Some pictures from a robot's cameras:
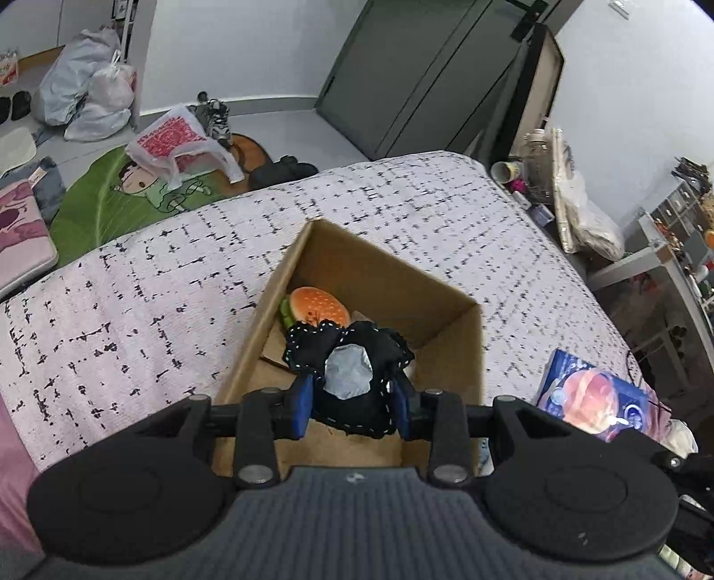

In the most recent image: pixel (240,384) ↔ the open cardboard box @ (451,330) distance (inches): 7.2
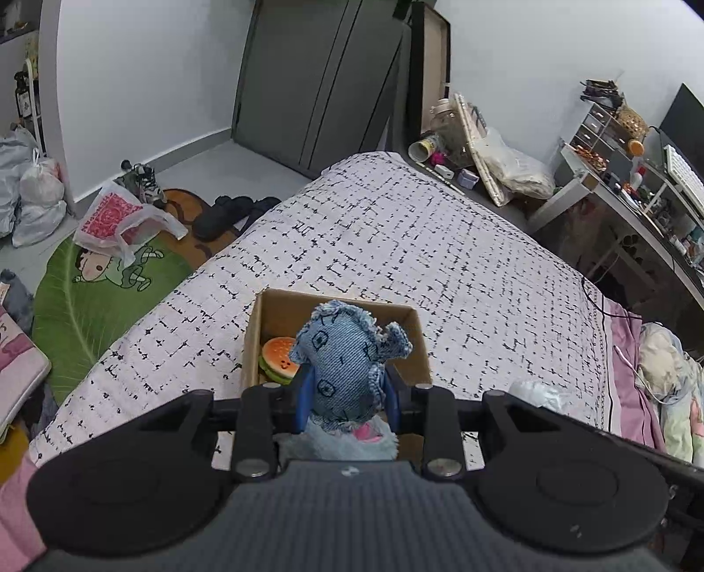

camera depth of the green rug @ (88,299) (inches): 28.7
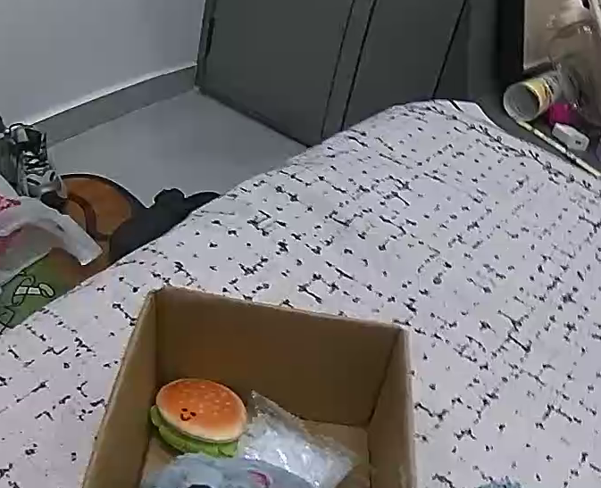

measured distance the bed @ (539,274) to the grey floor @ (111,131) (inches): 49.3
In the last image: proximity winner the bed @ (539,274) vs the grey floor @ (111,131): bed
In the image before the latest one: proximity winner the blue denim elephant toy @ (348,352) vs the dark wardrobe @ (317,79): blue denim elephant toy
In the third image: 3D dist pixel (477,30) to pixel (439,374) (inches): 24.1
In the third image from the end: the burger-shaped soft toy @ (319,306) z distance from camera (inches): 10.4
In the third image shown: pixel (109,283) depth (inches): 19.5
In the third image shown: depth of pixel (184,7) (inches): 65.0
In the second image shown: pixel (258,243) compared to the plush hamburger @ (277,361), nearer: plush hamburger @ (277,361)
